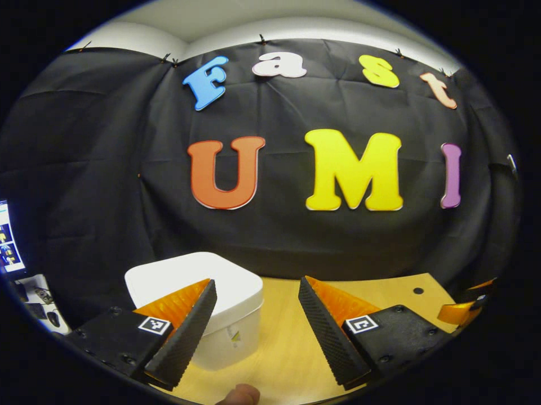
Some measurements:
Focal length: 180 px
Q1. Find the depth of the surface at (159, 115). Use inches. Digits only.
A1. 25.6

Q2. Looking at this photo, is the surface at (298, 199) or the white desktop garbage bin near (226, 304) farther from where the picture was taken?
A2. surface at (298, 199)

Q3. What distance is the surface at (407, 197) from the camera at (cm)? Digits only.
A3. 49.3

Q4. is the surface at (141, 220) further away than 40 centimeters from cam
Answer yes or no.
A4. Yes.

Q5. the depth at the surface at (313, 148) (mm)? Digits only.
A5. 562

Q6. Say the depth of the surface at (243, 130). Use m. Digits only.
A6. 0.620

